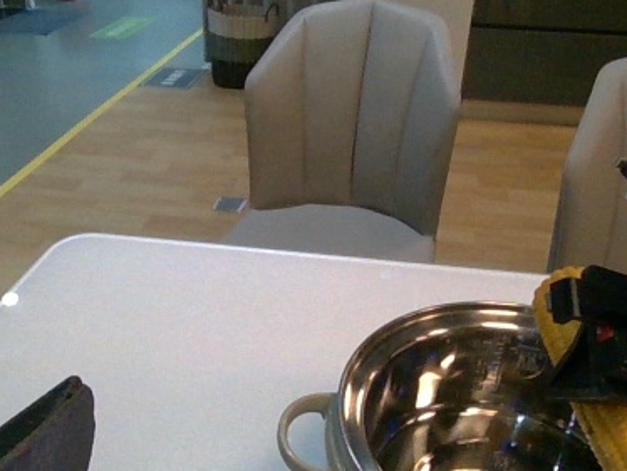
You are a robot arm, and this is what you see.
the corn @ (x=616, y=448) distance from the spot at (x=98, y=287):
62.9 cm
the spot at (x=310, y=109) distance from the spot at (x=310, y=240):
30.1 cm
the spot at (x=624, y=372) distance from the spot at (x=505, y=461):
25.7 cm
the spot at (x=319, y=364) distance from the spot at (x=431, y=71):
89.9 cm
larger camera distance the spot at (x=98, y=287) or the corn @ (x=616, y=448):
the spot at (x=98, y=287)
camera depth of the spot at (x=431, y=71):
139.7 cm
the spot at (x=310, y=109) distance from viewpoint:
155.7 cm
